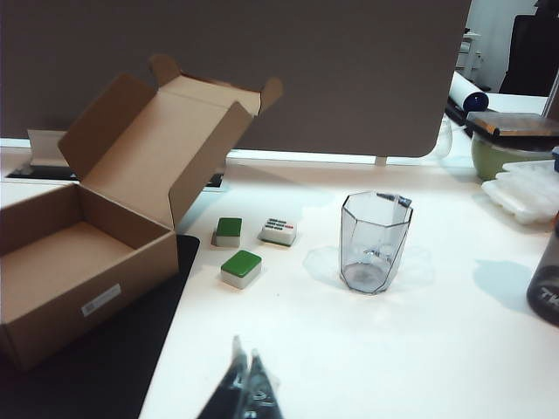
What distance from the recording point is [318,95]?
745mm

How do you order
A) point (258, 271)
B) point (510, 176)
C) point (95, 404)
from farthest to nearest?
point (510, 176)
point (258, 271)
point (95, 404)

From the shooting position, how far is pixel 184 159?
524 mm

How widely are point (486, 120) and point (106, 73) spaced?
2.273 feet

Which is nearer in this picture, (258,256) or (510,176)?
(258,256)

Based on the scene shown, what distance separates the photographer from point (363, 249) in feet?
1.450

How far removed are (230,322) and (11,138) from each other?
0.666 meters

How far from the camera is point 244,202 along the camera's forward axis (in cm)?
66.0

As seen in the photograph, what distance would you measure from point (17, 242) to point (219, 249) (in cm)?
25.5

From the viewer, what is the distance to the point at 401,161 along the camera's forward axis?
2.764 feet

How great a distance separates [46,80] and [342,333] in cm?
69.3

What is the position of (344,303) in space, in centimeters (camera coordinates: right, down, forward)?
(6.9, 11.0, 45.8)

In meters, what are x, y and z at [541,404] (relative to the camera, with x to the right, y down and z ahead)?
(0.232, 0.177, 0.357)

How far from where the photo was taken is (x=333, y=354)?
395mm

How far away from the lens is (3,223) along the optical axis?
0.487 m

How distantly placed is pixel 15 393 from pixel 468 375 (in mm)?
410

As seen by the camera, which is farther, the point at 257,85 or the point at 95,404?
the point at 257,85

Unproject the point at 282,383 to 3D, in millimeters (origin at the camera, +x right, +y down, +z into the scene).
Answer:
(-2, 160, 364)

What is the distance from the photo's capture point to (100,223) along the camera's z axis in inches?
21.52

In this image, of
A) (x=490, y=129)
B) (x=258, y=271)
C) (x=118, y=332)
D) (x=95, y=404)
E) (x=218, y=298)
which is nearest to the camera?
(x=95, y=404)

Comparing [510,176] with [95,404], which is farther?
[510,176]

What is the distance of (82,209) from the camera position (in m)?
0.563

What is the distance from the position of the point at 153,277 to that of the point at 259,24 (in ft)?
1.530
